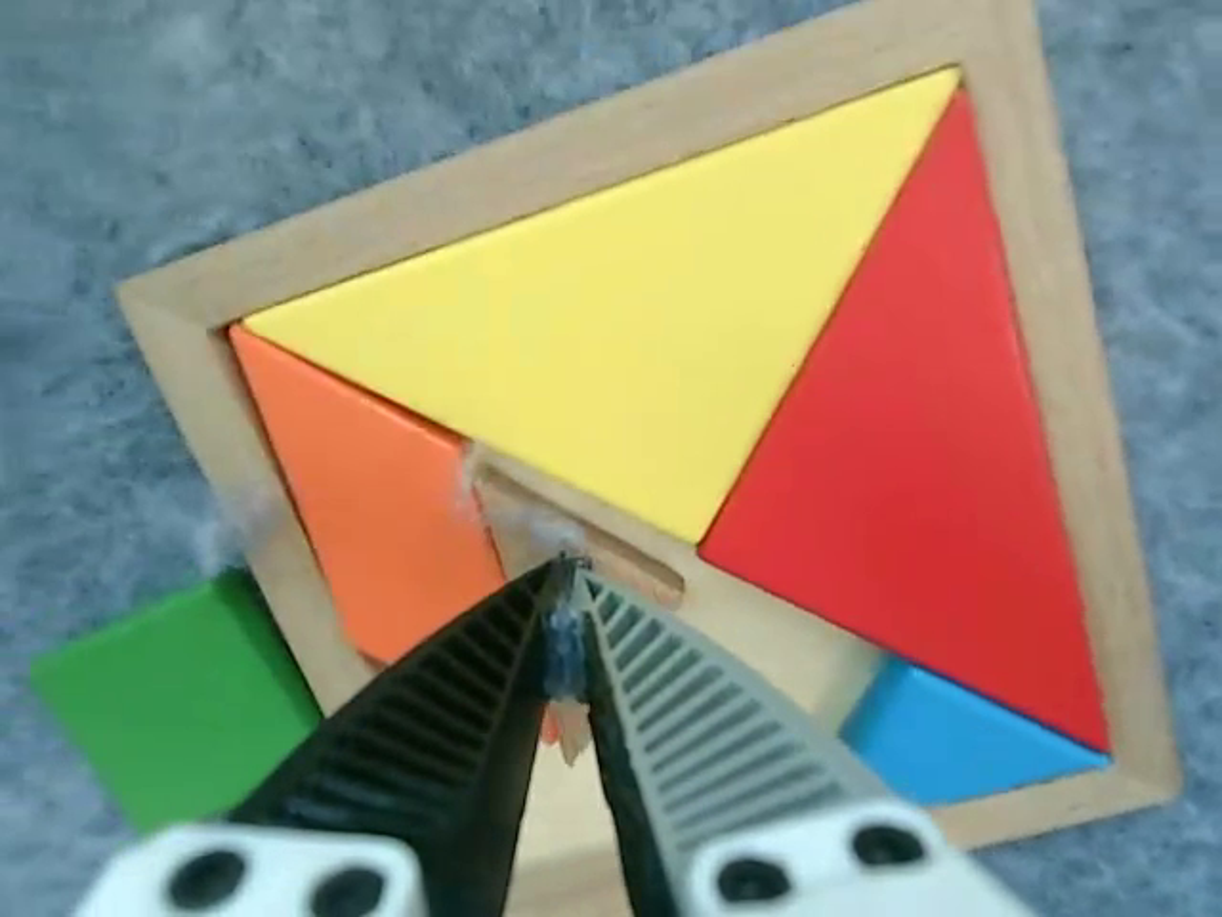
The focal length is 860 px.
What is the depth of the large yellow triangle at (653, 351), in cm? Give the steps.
True size ≈ 4.4 cm
Edges: (597, 193), (713, 519)
Size in pixels = √((713 − 597)² + (519 − 193)²) = 346 px
Distance from the camera = focal length × true size / size in pixels = 860 × 4.4 / 346 = 10.9 cm
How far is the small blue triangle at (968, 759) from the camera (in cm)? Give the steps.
True size ≈ 1.7 cm
Edges: (947, 803), (995, 703)
Size in pixels = √((995 − 947)² + (803 − 703)²) = 111 px
Distance from the camera = focal length × true size / size in pixels = 860 × 1.7 / 111 = 13.2 cm
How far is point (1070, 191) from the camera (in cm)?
11.1
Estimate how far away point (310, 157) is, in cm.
11.4
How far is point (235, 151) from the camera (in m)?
0.114
